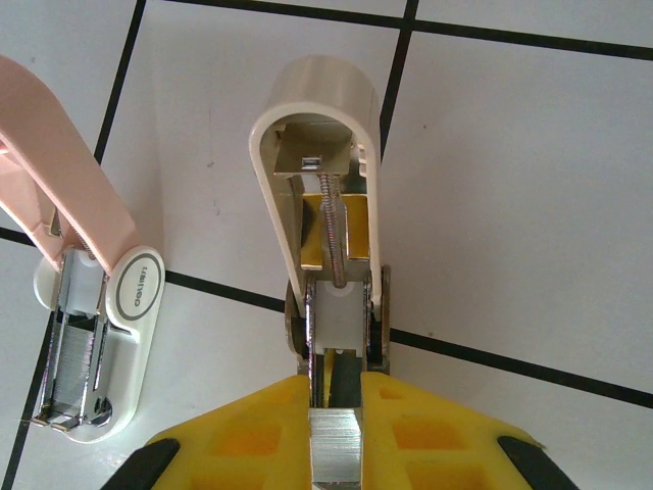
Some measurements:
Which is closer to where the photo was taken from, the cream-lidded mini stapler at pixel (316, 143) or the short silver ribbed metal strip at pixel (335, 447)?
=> the cream-lidded mini stapler
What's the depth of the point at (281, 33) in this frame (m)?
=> around 0.140 m
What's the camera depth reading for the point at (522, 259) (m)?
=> around 0.120 m
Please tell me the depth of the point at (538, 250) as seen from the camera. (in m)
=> around 0.120 m
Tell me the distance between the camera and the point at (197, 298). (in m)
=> around 0.136 m
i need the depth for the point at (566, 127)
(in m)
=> around 0.122 m
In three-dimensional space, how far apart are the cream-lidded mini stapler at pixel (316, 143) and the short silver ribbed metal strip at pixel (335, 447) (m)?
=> around 0.077 m
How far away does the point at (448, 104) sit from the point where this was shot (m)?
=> around 0.128 m
